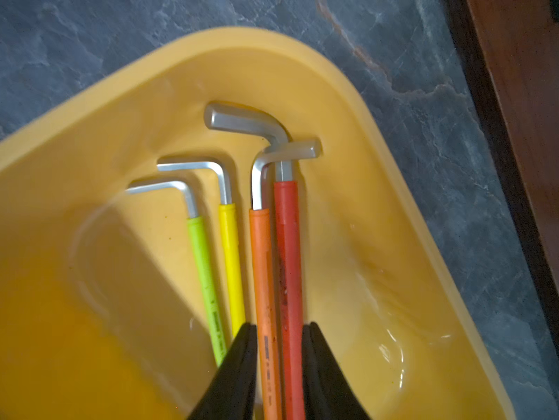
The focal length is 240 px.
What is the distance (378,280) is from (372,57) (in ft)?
0.429

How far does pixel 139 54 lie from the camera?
120mm

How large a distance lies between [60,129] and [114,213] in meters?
0.070

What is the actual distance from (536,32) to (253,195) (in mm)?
209

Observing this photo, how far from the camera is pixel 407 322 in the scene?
15.2cm

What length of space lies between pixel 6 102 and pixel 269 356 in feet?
0.600

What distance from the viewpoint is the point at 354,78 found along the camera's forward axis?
0.146 m

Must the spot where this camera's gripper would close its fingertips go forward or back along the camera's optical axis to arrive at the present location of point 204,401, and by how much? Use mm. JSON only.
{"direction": "back", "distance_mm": 35}

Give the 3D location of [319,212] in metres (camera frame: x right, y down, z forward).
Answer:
(0.025, 0.001, 0.146)

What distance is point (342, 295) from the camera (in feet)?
0.515

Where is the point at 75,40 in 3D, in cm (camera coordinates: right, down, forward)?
(-10.1, -7.9, 11.3)

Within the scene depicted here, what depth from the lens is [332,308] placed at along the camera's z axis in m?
0.157

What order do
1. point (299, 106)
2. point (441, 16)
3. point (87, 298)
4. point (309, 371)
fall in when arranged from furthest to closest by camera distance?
point (441, 16), point (87, 298), point (299, 106), point (309, 371)

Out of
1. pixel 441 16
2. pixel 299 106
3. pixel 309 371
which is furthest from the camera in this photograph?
pixel 441 16

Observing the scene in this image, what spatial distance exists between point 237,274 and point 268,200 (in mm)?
44

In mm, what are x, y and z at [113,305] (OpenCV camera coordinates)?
(-91, 48, 128)

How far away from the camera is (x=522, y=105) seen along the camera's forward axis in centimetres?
15.9

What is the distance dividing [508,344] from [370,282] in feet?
0.496

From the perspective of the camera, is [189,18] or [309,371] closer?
[309,371]

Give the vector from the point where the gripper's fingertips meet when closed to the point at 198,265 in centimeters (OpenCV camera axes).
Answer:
(-4.5, -2.0, 3.8)

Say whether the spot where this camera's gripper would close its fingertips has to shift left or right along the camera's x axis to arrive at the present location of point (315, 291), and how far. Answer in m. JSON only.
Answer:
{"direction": "right", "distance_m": 0.024}

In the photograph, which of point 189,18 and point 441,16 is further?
point 441,16

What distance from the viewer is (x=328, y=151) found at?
4.45 inches

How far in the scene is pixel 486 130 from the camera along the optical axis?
0.169m

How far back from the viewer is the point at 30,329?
0.094 meters

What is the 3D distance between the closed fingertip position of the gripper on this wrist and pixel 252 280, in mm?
51
